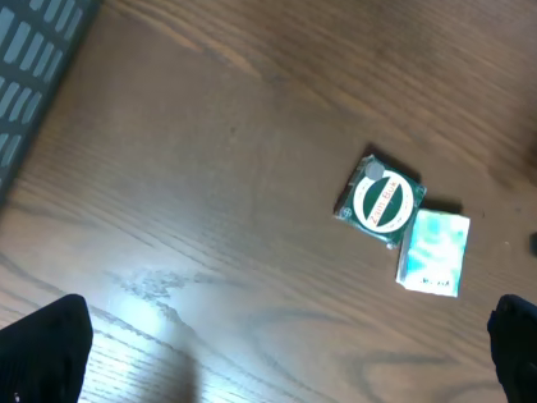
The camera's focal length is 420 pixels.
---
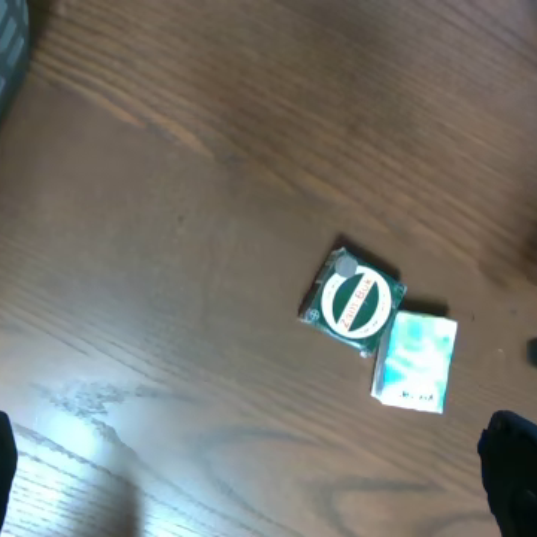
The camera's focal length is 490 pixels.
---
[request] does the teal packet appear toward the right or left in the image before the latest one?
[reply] right
